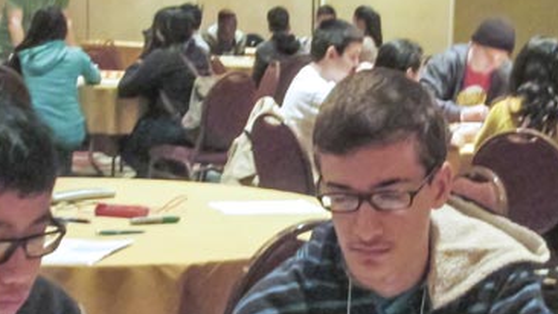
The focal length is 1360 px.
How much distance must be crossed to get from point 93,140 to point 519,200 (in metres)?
4.83

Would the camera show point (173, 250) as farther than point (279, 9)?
No

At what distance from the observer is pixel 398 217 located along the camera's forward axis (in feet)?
7.13

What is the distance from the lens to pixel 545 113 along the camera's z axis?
5.68 meters

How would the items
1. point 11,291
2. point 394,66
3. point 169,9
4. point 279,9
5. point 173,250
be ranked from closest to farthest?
point 11,291 < point 173,250 < point 394,66 < point 169,9 < point 279,9

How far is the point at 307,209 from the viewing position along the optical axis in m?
4.29

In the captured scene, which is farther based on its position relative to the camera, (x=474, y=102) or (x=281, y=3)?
(x=281, y=3)

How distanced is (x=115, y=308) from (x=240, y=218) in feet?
2.60

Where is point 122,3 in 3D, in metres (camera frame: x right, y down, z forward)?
(-1.64, -1.62, 14.67)

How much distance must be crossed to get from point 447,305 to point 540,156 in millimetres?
3205

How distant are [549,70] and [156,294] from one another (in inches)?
114

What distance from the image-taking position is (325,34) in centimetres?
755

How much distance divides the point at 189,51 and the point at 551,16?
393 cm

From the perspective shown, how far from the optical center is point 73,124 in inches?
330

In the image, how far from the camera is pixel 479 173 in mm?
3742

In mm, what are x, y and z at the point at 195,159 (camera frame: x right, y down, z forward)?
(-498, 15, 8254)

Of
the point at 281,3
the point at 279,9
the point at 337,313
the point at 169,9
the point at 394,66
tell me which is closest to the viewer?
the point at 337,313

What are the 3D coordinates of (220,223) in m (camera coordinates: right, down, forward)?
(-0.17, 0.19, 3.96)

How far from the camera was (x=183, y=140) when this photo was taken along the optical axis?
851 cm

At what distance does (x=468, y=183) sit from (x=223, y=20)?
32.2 feet

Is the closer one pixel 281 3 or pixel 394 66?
pixel 394 66

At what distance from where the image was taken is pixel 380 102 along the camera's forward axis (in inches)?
87.6

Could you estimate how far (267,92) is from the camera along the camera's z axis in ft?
32.4
